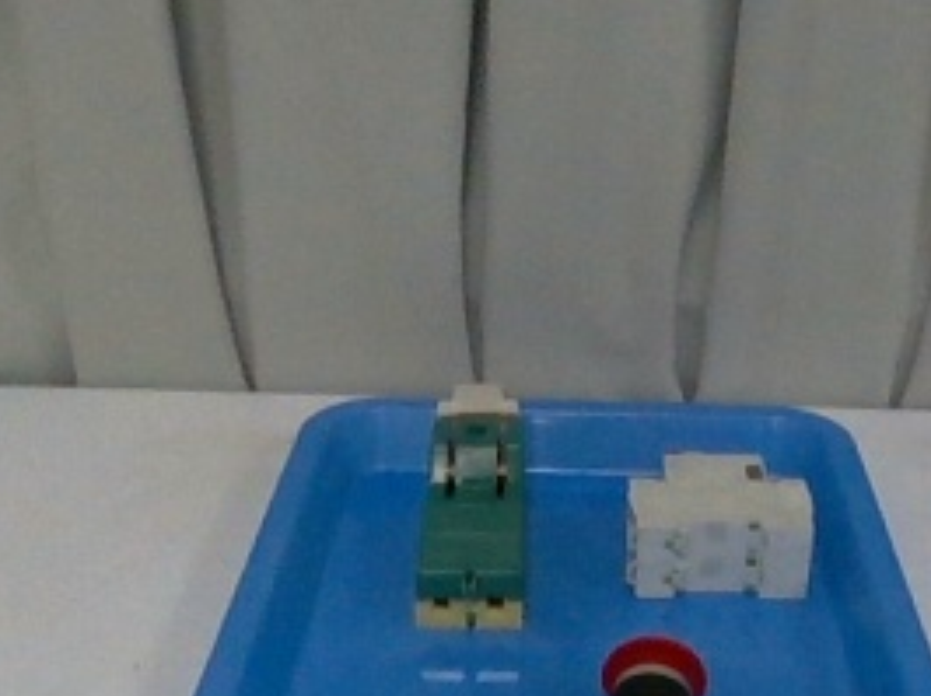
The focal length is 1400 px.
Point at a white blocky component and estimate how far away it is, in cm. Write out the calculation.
Position in the image: (719, 526)
Endpoints: (628, 526), (813, 526)
Size in the image = 813 - 628 = 185 px
Real size ≈ 7.6 cm
Depth = focal length * real size / size in the image = 1400 * 7.6 / 185 = 57.5 cm
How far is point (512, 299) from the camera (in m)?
0.709
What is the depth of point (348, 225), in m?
0.689
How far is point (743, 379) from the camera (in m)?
0.735
